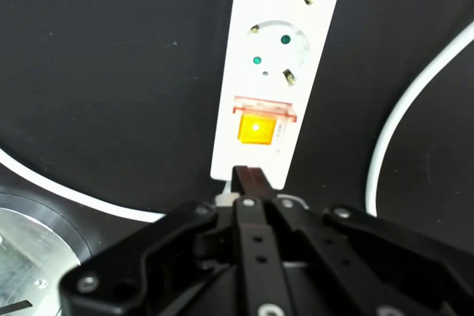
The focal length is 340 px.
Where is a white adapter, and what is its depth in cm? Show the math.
Pixel: (281, 12)
Endpoints: (224, 73), (311, 86)
Apparent span = sqrt((311 - 224)^2 + (86 - 73)^2) = 88 px
Real span: about 5.0 cm
Depth = focal length * real span / apparent span = 340 * 5.0 / 88 = 19.3 cm
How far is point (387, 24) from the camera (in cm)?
19.5
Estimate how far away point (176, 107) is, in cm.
24.8
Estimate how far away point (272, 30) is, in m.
0.182
